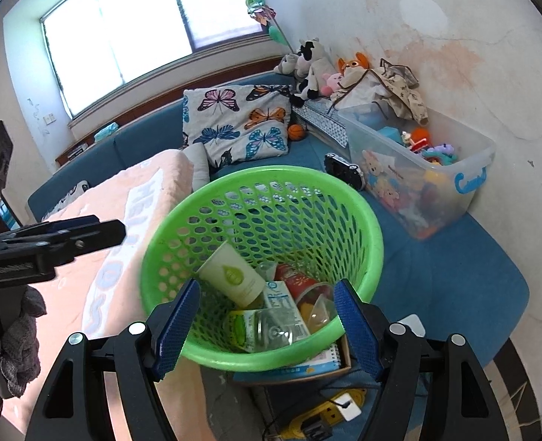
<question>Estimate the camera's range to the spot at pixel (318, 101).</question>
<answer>99.6 cm</answer>
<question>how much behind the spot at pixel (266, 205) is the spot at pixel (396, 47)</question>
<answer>19.5 cm</answer>
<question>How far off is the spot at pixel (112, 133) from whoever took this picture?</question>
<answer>119.2 cm</answer>
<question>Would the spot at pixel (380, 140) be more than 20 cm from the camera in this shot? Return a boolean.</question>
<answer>true</answer>
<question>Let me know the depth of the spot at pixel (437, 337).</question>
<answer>34.0 cm</answer>
